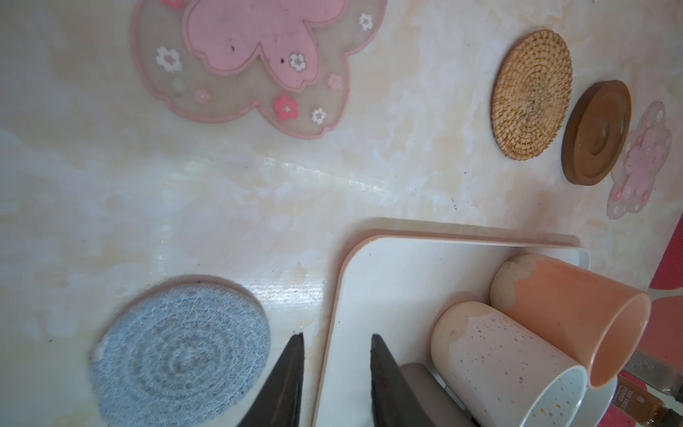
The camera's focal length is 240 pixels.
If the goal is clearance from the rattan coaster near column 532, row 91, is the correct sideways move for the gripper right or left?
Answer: left
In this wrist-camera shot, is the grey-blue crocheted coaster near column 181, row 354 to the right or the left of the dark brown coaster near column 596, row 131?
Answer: left
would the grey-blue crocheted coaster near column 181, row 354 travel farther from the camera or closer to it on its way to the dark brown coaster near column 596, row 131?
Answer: farther
